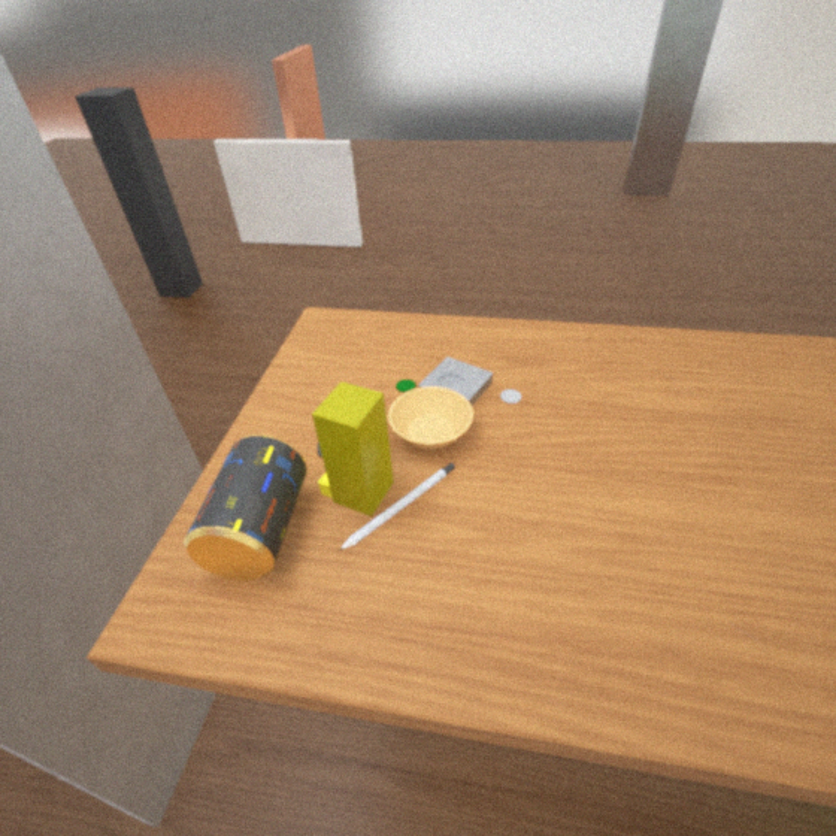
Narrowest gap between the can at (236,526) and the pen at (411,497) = 4.9 centimeters
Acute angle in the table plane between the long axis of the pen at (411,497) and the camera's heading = 50 degrees
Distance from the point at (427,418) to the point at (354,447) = 16.4 centimeters
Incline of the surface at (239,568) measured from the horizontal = 90 degrees
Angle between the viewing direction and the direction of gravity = 47 degrees
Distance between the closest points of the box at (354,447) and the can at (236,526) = 2.4 centimeters
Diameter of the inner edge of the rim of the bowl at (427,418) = 8.3 centimeters
